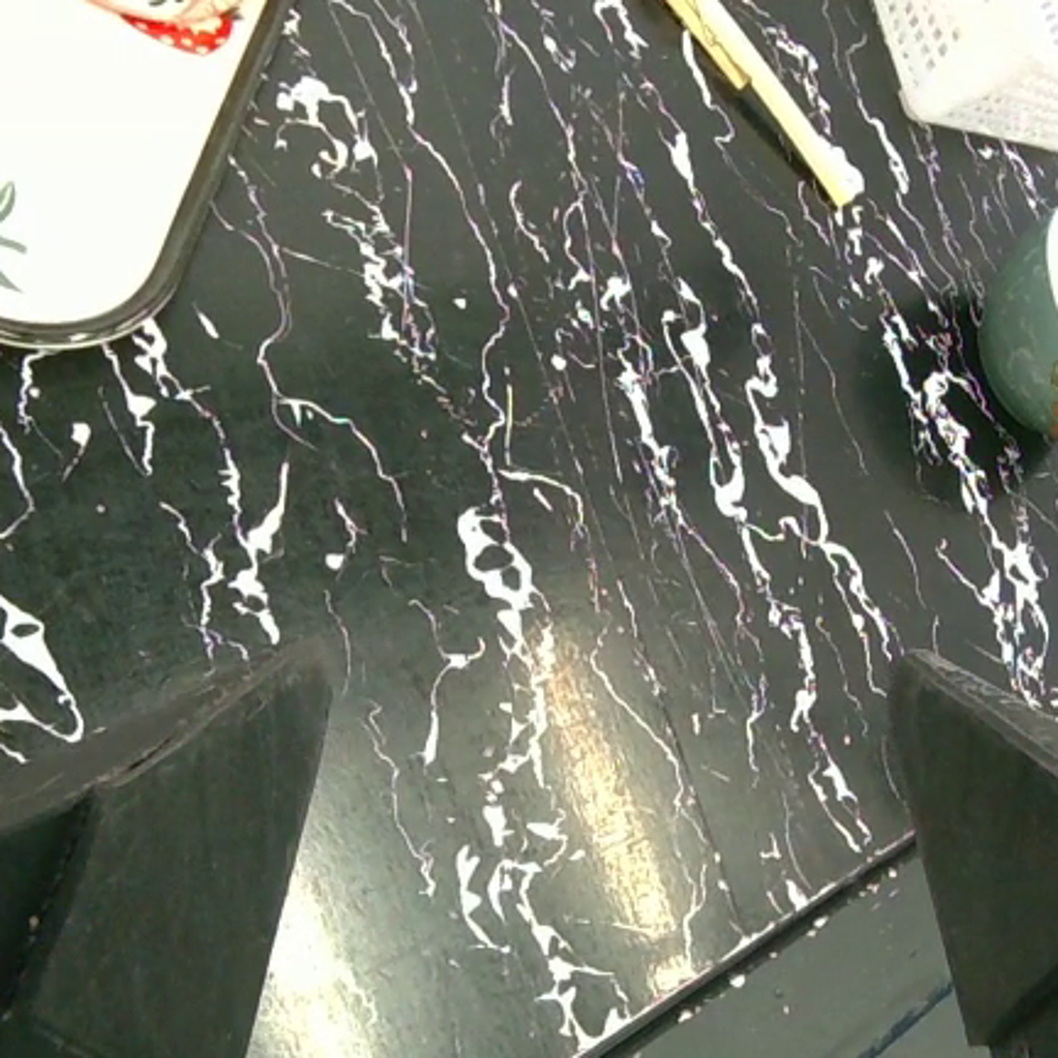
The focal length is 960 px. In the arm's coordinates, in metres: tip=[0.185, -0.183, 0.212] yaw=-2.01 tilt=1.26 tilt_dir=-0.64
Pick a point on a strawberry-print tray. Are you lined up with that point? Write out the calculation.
Strawberry-print tray: at (37, 140)
Where the gripper would land if it went straight down: (294, 772)
Gap right in the picture ≈ -0.112 m
Gap up in the picture ≈ 0.200 m
Picture right, in the arm's axes = (cos(yaw), sin(yaw)) = (cos(-2.01), sin(-2.01)) = (-0.425, -0.905)
Picture up, in the arm's axes = (-sin(yaw), cos(yaw)) = (0.905, -0.425)
Move = gap right × picture right + gap up × picture up = -0.112 × (-0.425, -0.905) + 0.200 × (0.905, -0.425) = (0.229, 0.016) m
Goal = tip + move = (0.185, -0.183) + (0.229, 0.016) = (0.414, -0.167) m
Length of the move = √(0.229² + 0.016²) = 0.230 m
Lined up (within 0.02 m)? 0.230 ≥ 0.02, so no
